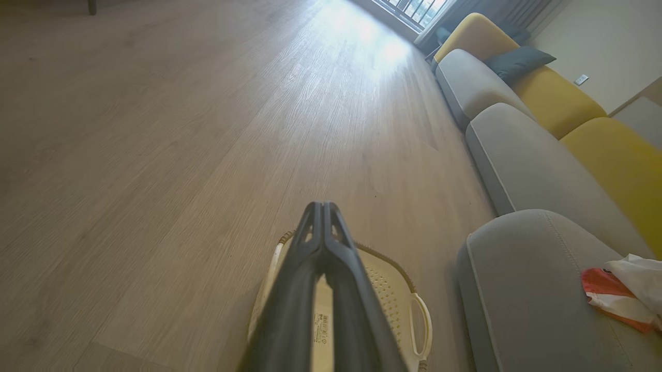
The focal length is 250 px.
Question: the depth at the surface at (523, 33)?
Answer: Its depth is about 270.8 cm.

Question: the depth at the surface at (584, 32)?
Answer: Its depth is about 221.8 cm.

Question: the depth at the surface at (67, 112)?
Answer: Its depth is about 54.1 cm.

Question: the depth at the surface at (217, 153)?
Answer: Its depth is about 67.1 cm.

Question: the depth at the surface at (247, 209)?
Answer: Its depth is about 61.1 cm.

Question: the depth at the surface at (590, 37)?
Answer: Its depth is about 213.0 cm.

